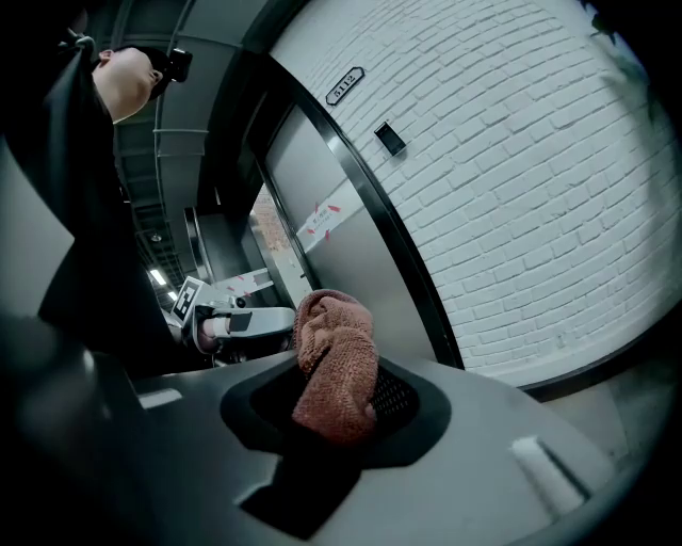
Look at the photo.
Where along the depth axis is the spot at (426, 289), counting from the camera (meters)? 0.607 meters.
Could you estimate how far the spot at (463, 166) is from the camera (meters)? 0.434 meters.
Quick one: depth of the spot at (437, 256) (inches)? 23.0 inches.
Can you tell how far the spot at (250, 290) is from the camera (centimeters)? 182.2 centimeters.
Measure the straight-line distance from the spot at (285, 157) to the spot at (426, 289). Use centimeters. 158.2 centimeters.
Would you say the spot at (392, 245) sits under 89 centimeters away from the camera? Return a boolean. True
